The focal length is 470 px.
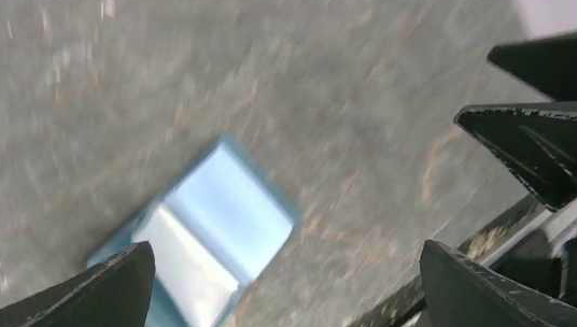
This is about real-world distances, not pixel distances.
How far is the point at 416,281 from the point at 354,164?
14.3 cm

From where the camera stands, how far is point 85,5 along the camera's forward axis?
36.8 cm

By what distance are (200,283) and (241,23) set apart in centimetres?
24.1

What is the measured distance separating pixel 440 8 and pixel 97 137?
0.454 m

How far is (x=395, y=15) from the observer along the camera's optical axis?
0.552 m

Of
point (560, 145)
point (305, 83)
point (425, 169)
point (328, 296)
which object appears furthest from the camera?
point (425, 169)

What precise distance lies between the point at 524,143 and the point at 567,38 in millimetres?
104

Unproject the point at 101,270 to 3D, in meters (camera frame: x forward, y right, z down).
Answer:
(0.115, -0.047, 0.027)

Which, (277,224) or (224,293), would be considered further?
(277,224)

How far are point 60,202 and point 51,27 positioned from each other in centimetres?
13.1

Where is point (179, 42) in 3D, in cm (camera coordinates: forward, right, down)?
(40.2, -9.2, -10.2)

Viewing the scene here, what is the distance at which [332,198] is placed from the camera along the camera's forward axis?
0.447 metres

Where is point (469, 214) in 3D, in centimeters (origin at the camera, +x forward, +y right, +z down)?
(54.4, 21.4, 6.1)

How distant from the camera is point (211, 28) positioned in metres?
0.422

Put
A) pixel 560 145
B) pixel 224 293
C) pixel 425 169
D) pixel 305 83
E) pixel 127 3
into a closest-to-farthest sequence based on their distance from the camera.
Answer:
pixel 560 145, pixel 224 293, pixel 127 3, pixel 305 83, pixel 425 169

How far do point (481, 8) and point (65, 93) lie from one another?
1.799 feet

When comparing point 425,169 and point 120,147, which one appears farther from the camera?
point 425,169

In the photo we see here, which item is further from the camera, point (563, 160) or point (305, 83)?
point (305, 83)

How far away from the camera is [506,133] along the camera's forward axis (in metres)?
0.269

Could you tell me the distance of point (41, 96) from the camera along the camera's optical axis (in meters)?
0.337

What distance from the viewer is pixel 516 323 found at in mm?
85

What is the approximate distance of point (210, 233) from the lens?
35.7 cm

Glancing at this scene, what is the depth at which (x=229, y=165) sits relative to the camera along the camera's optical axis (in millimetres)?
386
